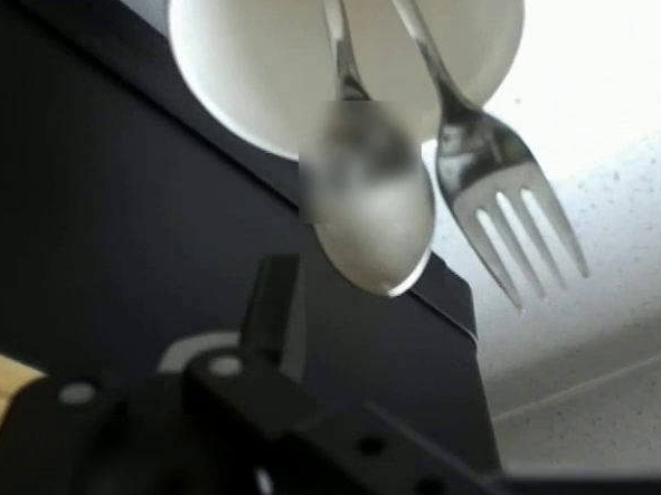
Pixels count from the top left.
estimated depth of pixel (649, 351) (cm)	55.7
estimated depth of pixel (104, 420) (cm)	10.4
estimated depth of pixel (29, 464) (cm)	9.6
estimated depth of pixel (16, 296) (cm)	17.7
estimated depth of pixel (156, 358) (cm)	20.2
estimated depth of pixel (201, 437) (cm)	11.4
